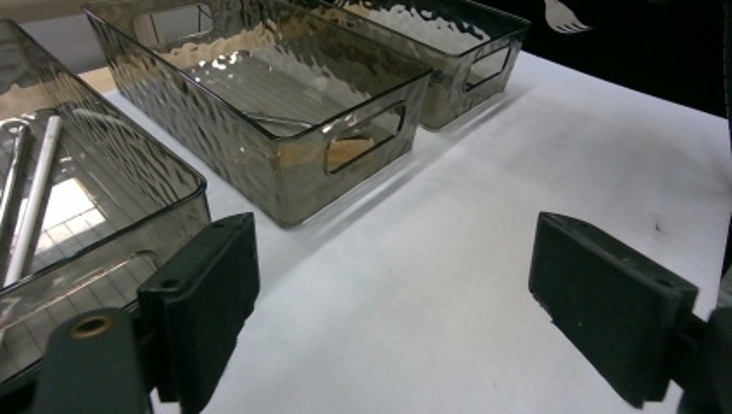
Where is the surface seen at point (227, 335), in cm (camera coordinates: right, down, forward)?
(-2.9, 2.6, 7.7)

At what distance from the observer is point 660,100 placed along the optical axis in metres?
0.471

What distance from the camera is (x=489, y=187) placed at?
315mm

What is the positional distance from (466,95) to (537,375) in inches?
10.44

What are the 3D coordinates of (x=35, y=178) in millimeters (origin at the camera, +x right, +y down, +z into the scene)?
(-228, -20, 256)

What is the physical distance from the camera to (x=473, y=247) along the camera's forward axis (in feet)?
0.870

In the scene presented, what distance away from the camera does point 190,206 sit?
17.1 centimetres

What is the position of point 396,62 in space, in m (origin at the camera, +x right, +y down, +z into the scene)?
(0.025, -0.120, 0.308)

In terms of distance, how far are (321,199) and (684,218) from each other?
0.303 meters

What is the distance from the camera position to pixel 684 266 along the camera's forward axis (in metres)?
0.272

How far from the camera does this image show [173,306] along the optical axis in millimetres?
60

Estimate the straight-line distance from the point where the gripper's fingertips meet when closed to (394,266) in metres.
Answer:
0.137

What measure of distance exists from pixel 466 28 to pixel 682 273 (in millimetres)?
330

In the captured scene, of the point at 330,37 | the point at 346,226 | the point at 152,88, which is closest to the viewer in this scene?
the point at 346,226

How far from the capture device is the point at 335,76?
1.202 ft

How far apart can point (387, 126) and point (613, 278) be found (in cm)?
25.2

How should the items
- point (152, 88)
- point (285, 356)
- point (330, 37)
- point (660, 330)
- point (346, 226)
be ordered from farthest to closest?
point (330, 37) → point (152, 88) → point (346, 226) → point (285, 356) → point (660, 330)

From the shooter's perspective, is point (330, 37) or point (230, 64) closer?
point (330, 37)

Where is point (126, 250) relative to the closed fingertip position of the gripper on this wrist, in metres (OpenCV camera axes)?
(-0.110, 0.011, 0.043)

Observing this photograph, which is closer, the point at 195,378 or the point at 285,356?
the point at 195,378

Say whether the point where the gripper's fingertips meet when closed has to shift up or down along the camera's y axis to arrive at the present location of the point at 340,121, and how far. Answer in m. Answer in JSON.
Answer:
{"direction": "up", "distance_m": 0.061}

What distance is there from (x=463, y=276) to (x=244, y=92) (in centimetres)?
28.2

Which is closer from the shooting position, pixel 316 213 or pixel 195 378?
pixel 195 378

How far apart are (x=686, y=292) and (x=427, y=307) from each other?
173 millimetres

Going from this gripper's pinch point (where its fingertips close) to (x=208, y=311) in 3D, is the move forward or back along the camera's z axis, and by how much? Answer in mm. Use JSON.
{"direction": "back", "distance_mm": 45}

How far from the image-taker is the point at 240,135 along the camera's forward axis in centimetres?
23.1

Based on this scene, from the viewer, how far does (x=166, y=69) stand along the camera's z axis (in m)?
0.257
